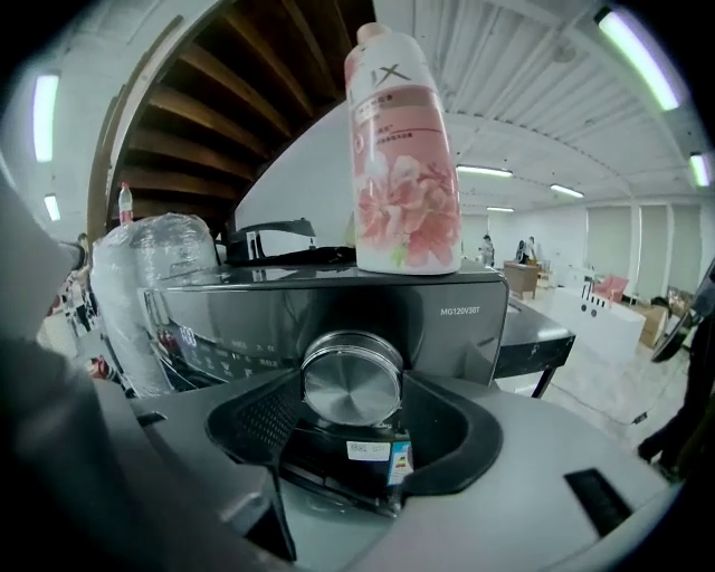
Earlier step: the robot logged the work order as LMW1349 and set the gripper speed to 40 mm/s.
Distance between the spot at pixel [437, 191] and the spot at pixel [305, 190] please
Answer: about 1615 mm
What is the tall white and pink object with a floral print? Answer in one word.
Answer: Bottle
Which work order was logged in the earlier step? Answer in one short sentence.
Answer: The logged work order was LMW1349.
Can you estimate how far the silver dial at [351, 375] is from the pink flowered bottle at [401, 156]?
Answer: about 119 mm
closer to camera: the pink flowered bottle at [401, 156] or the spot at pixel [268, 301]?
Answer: the pink flowered bottle at [401, 156]
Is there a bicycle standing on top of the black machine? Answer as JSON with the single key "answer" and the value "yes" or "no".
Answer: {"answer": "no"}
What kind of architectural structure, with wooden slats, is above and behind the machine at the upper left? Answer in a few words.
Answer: A wooden staircase
